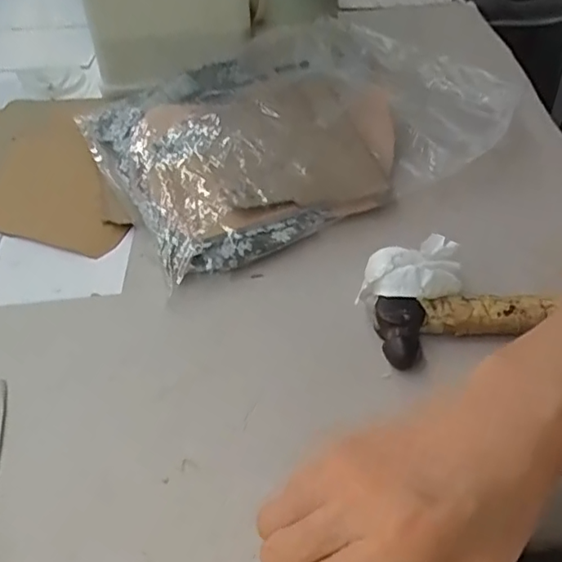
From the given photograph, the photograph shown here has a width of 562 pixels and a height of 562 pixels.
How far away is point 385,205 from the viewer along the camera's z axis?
0.448m

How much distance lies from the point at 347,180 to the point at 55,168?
0.250m

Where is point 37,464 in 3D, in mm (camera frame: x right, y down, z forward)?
(-131, 99, 314)

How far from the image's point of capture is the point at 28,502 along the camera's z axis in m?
0.299

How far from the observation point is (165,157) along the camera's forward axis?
0.452 metres

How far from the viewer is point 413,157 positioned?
0.454 metres

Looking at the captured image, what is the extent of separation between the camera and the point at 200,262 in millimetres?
404

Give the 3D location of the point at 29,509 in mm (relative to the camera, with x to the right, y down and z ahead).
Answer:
(-128, 117, 296)

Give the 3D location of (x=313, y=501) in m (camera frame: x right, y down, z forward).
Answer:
(0.013, 0.091, 0.238)

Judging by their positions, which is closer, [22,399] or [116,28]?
[22,399]

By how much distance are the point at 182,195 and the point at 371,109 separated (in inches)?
7.31

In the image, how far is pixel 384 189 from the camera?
443mm

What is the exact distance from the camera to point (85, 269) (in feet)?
1.393

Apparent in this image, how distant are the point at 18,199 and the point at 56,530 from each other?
0.291m

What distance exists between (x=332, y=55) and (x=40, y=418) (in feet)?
1.357

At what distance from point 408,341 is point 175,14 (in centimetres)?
37.0

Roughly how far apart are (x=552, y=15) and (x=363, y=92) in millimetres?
914

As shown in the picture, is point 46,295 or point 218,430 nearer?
point 218,430

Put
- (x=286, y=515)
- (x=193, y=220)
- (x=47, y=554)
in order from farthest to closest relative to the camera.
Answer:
(x=193, y=220) > (x=47, y=554) > (x=286, y=515)

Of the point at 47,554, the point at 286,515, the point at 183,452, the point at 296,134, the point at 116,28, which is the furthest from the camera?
the point at 116,28

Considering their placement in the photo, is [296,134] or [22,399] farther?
[296,134]

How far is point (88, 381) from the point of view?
35.4 centimetres

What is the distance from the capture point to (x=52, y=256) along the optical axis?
435 mm
